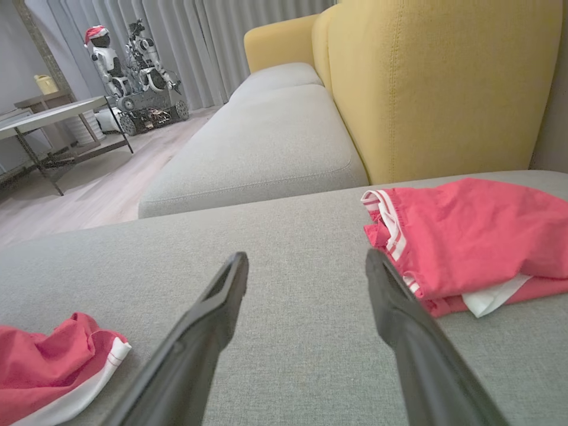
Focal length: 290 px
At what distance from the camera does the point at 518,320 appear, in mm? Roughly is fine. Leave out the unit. 218
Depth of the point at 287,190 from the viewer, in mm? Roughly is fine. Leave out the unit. 662
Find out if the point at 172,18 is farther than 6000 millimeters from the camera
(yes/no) No.
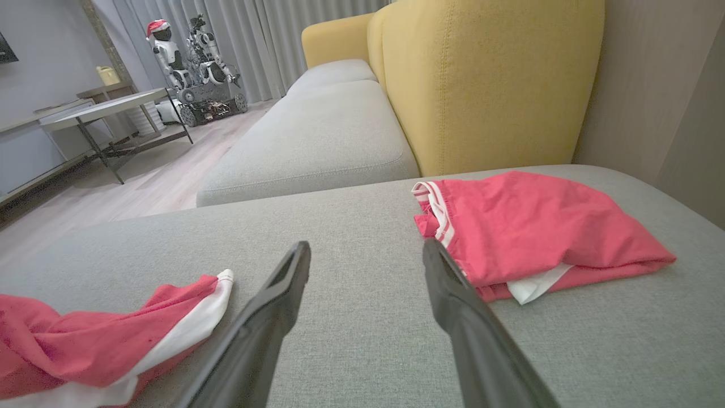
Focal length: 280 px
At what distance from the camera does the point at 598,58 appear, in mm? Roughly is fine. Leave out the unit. 484
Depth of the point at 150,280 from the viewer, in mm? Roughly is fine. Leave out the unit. 344
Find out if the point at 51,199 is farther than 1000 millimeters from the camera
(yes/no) Yes.
